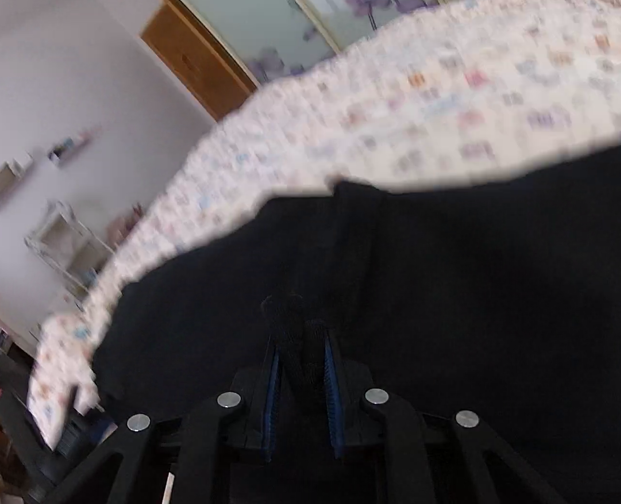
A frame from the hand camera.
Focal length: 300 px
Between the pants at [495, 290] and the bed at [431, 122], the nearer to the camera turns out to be the pants.
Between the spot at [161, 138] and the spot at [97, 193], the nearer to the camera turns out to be the spot at [97, 193].
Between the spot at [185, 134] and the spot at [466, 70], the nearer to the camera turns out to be the spot at [466, 70].
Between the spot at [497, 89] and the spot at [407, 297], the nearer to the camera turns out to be the spot at [407, 297].
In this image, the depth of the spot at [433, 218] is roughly eighteen centimetres.
